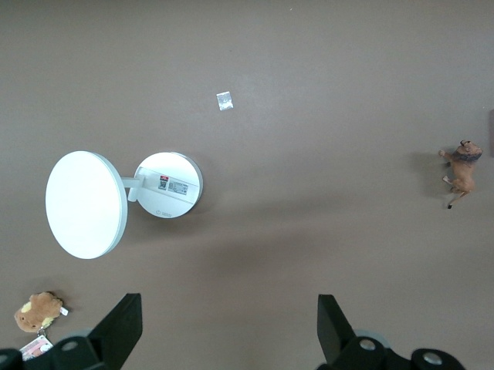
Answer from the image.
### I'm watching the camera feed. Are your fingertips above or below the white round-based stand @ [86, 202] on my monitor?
Below

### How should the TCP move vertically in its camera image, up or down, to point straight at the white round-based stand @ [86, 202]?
Up

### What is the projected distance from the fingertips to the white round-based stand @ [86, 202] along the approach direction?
15.7 cm

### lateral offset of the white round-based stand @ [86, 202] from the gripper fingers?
Left by 16.4 cm

